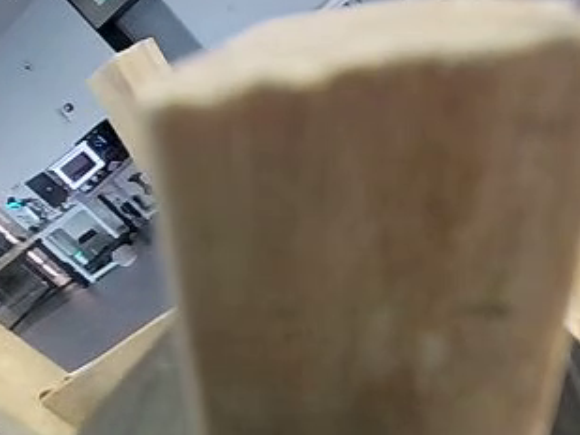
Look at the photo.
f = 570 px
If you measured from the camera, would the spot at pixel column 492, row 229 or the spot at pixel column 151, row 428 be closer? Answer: The spot at pixel column 492, row 229
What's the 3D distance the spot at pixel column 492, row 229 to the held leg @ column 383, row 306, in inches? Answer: 0.4 in
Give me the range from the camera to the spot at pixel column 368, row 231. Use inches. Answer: 1.7 in
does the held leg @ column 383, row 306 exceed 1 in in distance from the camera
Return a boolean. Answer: True
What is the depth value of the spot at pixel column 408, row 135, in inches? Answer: 1.6 in
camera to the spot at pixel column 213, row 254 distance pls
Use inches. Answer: 1.8 in
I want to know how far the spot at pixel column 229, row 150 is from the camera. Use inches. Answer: 1.6 in
